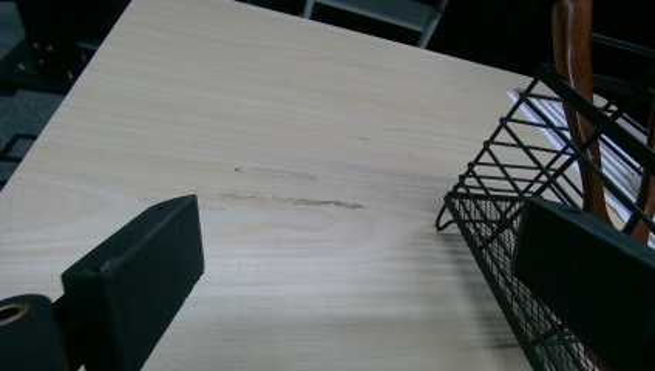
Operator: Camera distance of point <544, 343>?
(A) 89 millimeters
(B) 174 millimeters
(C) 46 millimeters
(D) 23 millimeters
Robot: (B)
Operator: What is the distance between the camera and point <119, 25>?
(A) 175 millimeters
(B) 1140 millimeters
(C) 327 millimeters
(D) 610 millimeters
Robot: (C)
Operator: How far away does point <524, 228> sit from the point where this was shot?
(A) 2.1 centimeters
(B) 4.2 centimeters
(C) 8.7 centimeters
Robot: (C)
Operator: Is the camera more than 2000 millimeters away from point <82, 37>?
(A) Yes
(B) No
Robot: (B)
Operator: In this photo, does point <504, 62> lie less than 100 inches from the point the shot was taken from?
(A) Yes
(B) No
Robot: (A)
